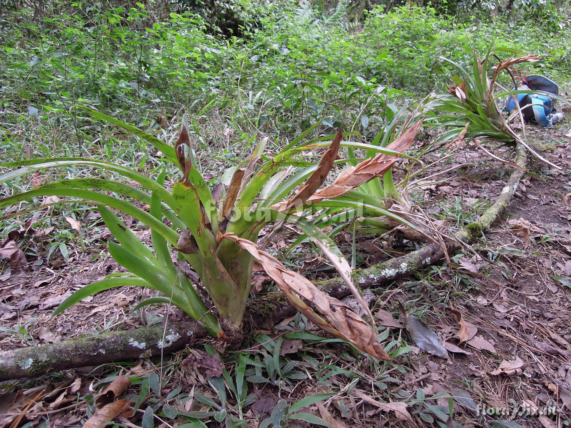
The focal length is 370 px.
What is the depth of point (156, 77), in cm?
194.6
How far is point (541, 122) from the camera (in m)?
2.116
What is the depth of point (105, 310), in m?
0.868
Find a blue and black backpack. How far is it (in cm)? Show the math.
Location: (536, 101)
Edges: (528, 74), (544, 127)
Apparent size = √((544 - 528)² + (127 - 74)²) = 55 px
True size ≈ 31.3 cm
Distance = focal length · true size / apparent size = 370 · 31.3 / 55 = 210.6 cm
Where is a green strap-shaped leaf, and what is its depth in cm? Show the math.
Location: (97, 289)
Edges: (49, 315), (141, 278)
Apparent size = √((141 - 49)² + (315 - 278)²) = 99 px
True size ≈ 18.5 cm
Distance = focal length · true size / apparent size = 370 · 18.5 / 99 = 69.1 cm
